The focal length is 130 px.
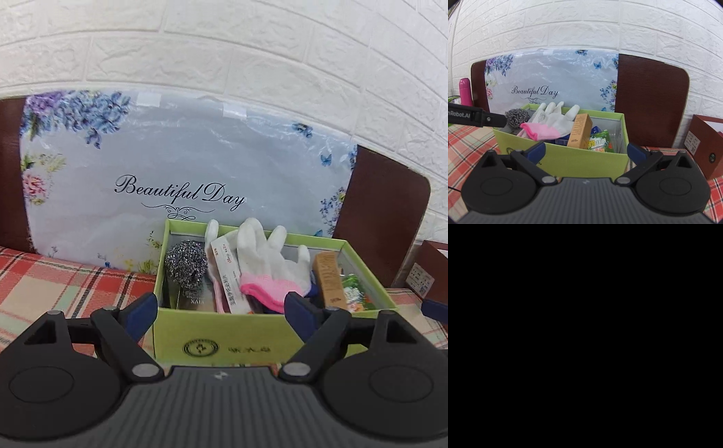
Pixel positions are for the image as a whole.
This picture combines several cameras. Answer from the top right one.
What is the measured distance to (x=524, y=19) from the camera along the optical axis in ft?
0.982

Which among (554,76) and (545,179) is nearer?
(545,179)

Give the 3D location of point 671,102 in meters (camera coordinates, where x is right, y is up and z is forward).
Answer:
(0.228, 0.026, 0.285)

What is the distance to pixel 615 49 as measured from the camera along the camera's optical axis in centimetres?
29.4

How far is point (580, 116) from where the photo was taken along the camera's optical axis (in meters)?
0.248

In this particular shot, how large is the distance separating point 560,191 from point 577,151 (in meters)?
0.142

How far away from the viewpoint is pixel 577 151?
0.187 meters

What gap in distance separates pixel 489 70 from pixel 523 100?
0.654 feet

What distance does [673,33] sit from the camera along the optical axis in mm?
239

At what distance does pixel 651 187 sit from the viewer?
46mm

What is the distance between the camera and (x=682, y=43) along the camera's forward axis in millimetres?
243

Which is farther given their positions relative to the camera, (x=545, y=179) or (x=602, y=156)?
(x=602, y=156)

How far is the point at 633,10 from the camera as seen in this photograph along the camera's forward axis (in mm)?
243

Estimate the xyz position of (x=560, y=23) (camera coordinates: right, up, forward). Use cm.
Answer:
(-7.4, 24.9, 29.2)

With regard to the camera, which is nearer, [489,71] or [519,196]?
[519,196]

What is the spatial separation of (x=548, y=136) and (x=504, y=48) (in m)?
0.376

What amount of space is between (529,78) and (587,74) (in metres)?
0.170

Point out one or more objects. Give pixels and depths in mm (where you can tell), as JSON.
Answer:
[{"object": "scrubber", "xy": [517, 117], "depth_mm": 263}, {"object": "brown box", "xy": [706, 146]}, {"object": "glove", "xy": [551, 122], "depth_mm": 252}, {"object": "gold carton", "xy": [580, 133], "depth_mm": 218}]
